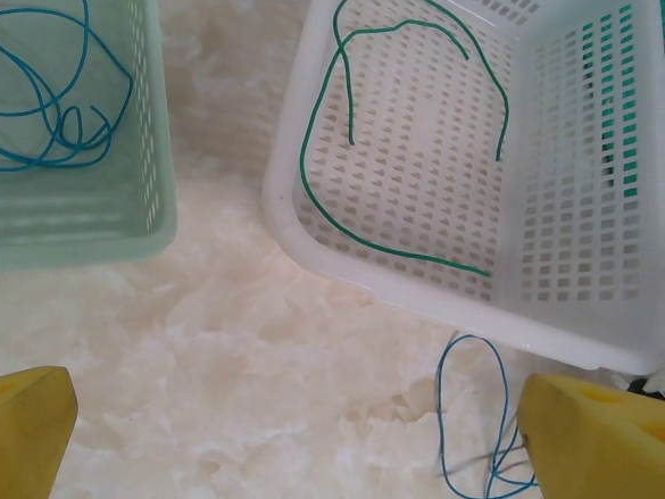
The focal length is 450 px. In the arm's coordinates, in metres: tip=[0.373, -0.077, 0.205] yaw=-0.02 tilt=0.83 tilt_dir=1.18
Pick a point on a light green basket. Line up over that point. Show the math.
Light green basket: at (110, 211)
Going straight down, the gripper lands at: (177, 375)
Error right in the image ≈ -0.048 m
Error up in the image ≈ 0.094 m
Image right, in the arm's axes = (cos(yaw), sin(yaw)) = (cos(-0.02), sin(-0.02)) = (1.000, -0.020)
Image up, in the arm's axes = (-sin(yaw), cos(yaw)) = (0.020, 1.000)
Move = error right × image right + error up × image up = -0.048 × (1.000, -0.020) + 0.094 × (0.020, 1.000) = (-0.046, 0.095) m
Goal = tip + move = (0.373, -0.077) + (-0.046, 0.095) = (0.327, 0.018) m
Length of the move = √((-0.046)² + 0.095²) = 0.106 m
Lined up already (within 0.02 m)? 0.106 ≥ 0.02, so no
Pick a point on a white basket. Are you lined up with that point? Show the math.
White basket: at (563, 219)
Going straight down, the gripper lands at: (177, 375)
Error right in the image ≈ 0.268 m
Error up in the image ≈ 0.112 m
Image right, in the arm's axes = (cos(yaw), sin(yaw)) = (cos(-0.02), sin(-0.02)) = (1.000, -0.020)
Image up, in the arm's axes = (-sin(yaw), cos(yaw)) = (0.020, 1.000)
Move = error right × image right + error up × image up = 0.268 × (1.000, -0.020) + 0.112 × (0.020, 1.000) = (0.270, 0.107) m
Goal = tip + move = (0.373, -0.077) + (0.270, 0.107) = (0.643, 0.030) m
Length of the move = √(0.270² + 0.107²) = 0.290 m
Lined up (within 0.02 m)? 0.290 ≥ 0.02, so no
